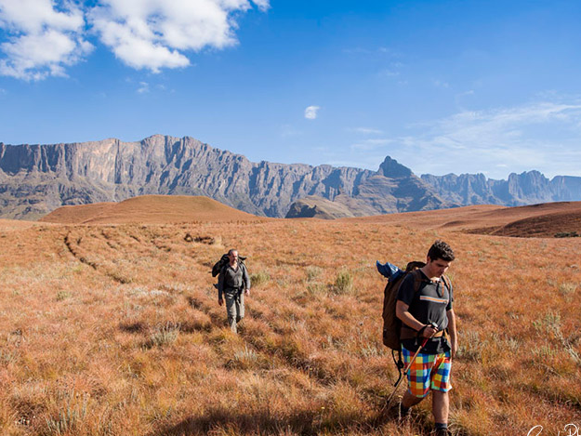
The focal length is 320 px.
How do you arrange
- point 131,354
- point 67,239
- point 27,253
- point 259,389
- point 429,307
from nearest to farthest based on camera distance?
point 429,307 → point 259,389 → point 131,354 → point 27,253 → point 67,239

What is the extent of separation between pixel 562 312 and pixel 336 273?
7.39 m

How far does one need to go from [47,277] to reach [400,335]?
56.7ft

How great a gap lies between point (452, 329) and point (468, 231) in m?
65.3

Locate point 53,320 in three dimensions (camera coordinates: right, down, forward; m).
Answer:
(-6.87, 2.98, 8.55)

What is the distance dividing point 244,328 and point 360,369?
3381 millimetres

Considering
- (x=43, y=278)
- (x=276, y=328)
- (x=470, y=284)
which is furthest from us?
(x=43, y=278)

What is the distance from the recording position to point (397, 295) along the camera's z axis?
14.0 feet

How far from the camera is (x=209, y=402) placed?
185 inches

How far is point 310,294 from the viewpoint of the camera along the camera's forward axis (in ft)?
35.6

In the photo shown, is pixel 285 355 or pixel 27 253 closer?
pixel 285 355

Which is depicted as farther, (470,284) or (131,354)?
(470,284)

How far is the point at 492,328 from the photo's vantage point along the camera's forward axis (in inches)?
313

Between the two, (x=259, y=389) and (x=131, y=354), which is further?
(x=131, y=354)

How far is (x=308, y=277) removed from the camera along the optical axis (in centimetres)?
1382

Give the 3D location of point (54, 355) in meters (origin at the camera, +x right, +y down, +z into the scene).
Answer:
(-4.90, 2.86, 6.10)

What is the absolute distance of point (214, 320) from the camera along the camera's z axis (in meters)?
8.74

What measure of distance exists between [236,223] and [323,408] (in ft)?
125

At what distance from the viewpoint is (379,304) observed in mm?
9728

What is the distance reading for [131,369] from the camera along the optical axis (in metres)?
5.76

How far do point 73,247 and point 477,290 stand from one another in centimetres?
2792

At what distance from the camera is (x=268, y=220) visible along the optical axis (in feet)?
177

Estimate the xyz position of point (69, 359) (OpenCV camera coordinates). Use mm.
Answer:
(-4495, 2876, 6002)
